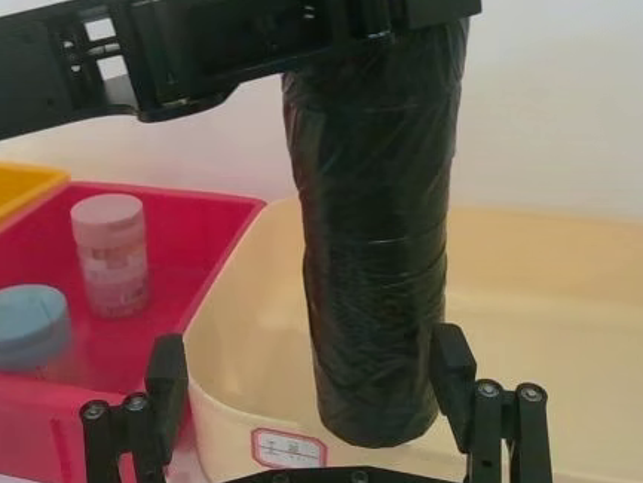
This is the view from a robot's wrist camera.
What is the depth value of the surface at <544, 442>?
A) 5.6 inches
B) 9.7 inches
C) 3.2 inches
A) 5.6 inches
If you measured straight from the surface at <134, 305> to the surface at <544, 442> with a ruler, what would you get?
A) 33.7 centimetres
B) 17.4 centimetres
A) 33.7 centimetres
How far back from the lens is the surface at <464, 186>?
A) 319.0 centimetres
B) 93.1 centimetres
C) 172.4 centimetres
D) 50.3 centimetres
D) 50.3 centimetres
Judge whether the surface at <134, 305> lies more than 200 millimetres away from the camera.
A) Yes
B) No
A) Yes
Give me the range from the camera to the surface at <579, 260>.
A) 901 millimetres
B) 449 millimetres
B) 449 millimetres
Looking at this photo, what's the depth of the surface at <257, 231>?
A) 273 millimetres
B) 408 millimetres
B) 408 millimetres
